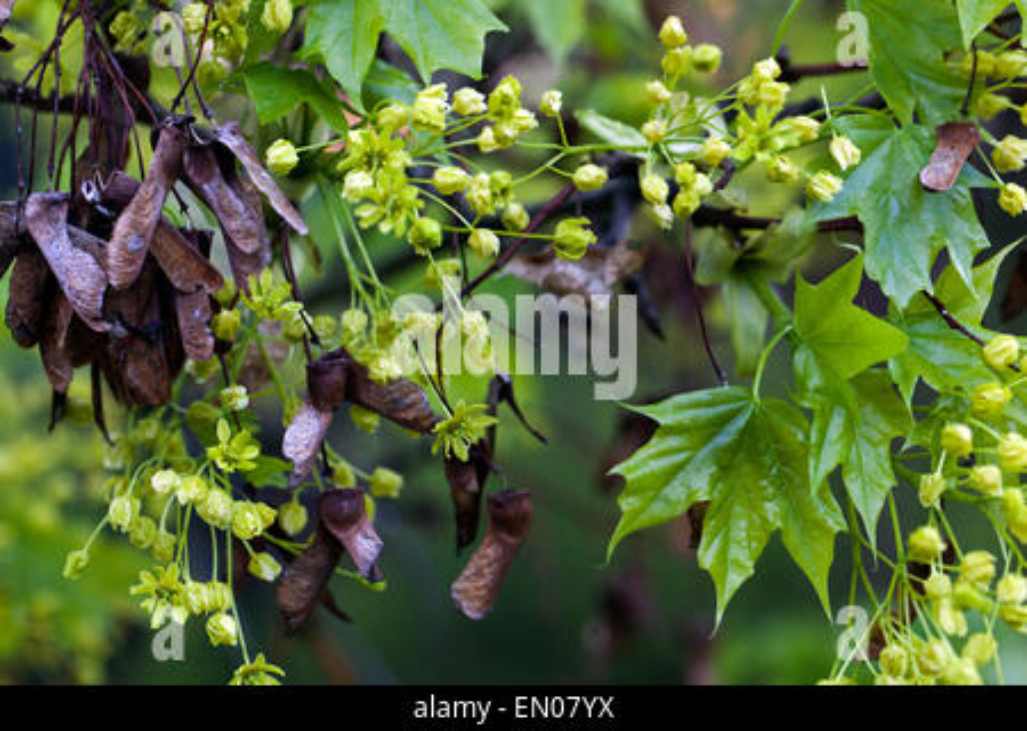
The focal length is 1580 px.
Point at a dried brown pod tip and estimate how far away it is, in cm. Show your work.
Position in the image: (494, 553)
Opposite edges: (466, 615), (523, 489)
Apparent size = sqrt((523 - 466)^2 + (615 - 489)^2) = 138 px
True size: about 3.5 cm
Depth = focal length * true size / apparent size = 1580 * 3.5 / 138 = 40.1 cm
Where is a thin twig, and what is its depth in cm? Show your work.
Position in the image: (699, 307)
Opposite edges: (685, 220), (722, 384)
Apparent size = sqrt((722 - 685)^2 + (384 - 220)^2) = 168 px
True size: about 4.2 cm
Depth = focal length * true size / apparent size = 1580 * 4.2 / 168 = 39.5 cm
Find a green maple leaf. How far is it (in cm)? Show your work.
Position in the image: (733, 485)
Opposite edges: (637, 410), (831, 551)
Apparent size = sqrt((831 - 637)^2 + (551 - 410)^2) = 240 px
True size: about 5.9 cm
Depth = focal length * true size / apparent size = 1580 * 5.9 / 240 = 38.8 cm
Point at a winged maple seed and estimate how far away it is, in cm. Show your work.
Position in the image: (144, 209)
Opposite edges: (112, 286), (179, 129)
Apparent size = sqrt((179 - 112)^2 + (286 - 129)^2) = 171 px
True size: about 3.8 cm
Depth = focal length * true size / apparent size = 1580 * 3.8 / 171 = 35.1 cm
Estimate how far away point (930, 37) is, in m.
0.390
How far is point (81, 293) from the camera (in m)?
0.351
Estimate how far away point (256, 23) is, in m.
0.386
